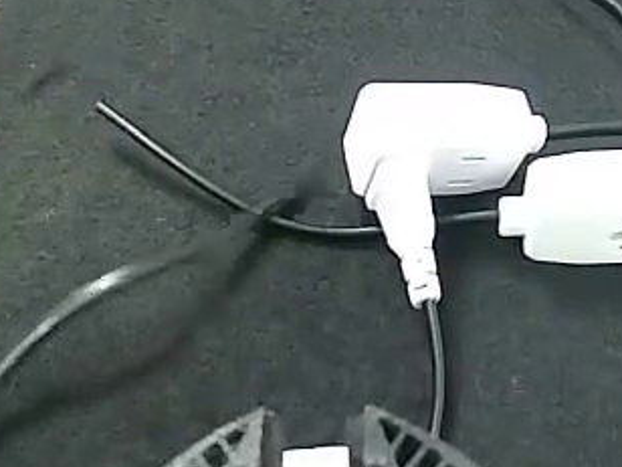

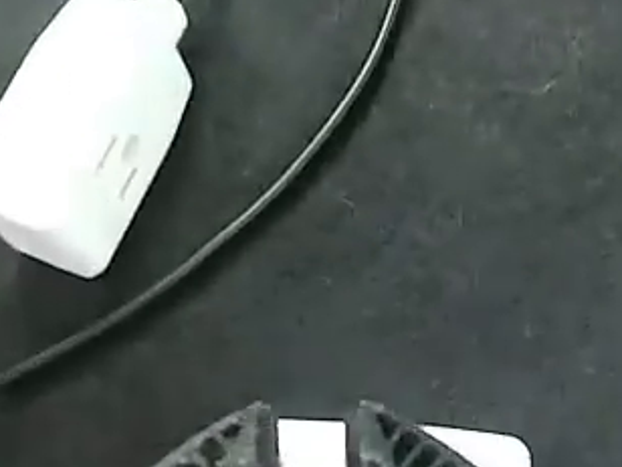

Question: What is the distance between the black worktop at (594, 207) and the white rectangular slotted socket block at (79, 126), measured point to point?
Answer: That's roughly 99 millimeters.

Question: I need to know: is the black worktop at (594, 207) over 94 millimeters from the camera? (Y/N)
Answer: Y

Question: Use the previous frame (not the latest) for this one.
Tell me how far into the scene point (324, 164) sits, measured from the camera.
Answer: About 277 millimeters.

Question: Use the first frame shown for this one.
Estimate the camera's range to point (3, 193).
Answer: I'd say 274 millimeters.

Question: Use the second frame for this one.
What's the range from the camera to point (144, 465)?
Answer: The depth is 175 millimeters.

